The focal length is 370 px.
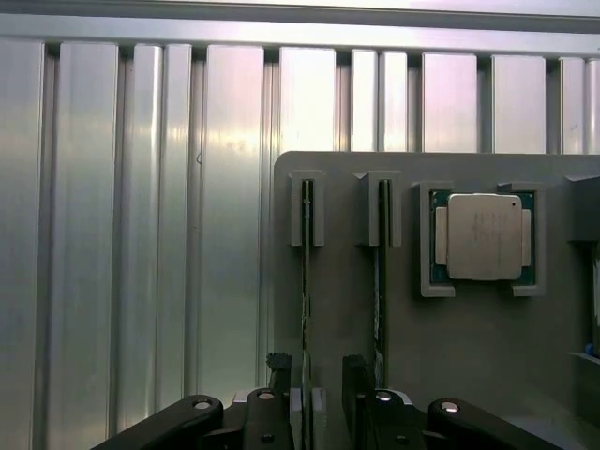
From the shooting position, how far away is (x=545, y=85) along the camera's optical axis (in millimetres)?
208

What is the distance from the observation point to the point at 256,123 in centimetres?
20.2

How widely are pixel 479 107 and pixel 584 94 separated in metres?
0.061

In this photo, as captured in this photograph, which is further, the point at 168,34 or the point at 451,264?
the point at 168,34

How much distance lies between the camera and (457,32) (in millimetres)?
207

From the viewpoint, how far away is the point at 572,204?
0.197 m

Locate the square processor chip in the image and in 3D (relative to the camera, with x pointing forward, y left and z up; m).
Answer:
(483, 236), at (0.182, -0.091, -0.004)

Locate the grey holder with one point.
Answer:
(470, 375)

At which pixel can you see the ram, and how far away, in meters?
(307,280), 0.173 meters

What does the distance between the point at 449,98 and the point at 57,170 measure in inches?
8.61

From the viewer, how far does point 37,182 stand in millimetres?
197

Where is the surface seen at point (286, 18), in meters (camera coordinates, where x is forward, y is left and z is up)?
(0.205, 0.007, 0.118)

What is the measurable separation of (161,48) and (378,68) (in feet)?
0.396

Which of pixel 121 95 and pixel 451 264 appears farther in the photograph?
pixel 121 95

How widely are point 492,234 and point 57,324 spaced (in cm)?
23.1

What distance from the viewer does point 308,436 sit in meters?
0.169

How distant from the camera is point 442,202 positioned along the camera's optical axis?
0.606 feet

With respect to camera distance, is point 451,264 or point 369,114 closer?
point 451,264

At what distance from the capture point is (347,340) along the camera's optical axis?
19.1cm

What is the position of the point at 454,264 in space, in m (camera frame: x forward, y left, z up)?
(0.181, -0.076, -0.018)
